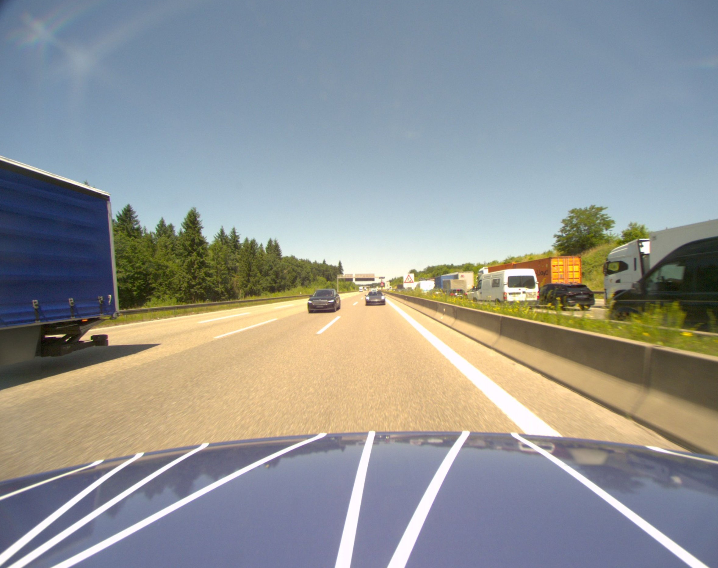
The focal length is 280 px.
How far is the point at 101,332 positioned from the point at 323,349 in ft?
17.0

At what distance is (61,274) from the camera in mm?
5958

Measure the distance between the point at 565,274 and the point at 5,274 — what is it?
2774 cm

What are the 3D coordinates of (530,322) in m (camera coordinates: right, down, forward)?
(3.95, 0.90, 6.13)

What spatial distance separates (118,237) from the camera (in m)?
7.32

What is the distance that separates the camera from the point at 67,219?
20.1 ft

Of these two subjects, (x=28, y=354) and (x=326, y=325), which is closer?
(x=28, y=354)

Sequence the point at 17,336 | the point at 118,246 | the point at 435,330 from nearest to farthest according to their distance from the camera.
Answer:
the point at 17,336, the point at 118,246, the point at 435,330

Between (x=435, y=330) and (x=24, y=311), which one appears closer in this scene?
(x=24, y=311)

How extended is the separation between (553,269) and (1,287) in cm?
2703

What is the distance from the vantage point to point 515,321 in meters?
6.33

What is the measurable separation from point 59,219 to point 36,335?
2414 mm

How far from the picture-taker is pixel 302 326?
12810mm

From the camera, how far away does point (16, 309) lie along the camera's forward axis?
5200mm

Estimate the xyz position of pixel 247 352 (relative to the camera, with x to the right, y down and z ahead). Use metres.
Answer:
(-3.07, 1.91, 7.82)

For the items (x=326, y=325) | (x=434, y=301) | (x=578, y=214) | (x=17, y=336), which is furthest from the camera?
(x=578, y=214)

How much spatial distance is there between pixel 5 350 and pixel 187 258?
3121 inches

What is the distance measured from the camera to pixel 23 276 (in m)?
5.34

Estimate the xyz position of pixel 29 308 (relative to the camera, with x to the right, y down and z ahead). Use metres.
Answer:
(-6.00, 0.47, 5.39)

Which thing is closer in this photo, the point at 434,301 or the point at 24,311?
the point at 24,311

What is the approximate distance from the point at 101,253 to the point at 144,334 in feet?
23.2

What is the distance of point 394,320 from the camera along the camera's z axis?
13.4 m

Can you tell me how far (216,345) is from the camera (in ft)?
30.0
